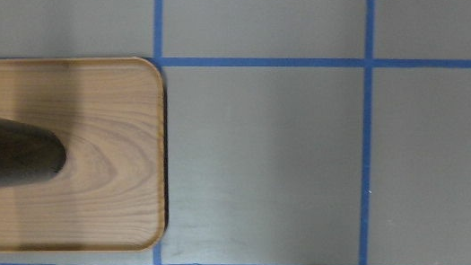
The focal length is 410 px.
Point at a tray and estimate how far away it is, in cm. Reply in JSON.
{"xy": [101, 106], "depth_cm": 47.7}
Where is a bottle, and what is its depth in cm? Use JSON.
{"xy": [0, 152], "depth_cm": 35.5}
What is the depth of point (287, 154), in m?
0.48
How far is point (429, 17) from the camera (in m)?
0.47
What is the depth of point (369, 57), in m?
0.47
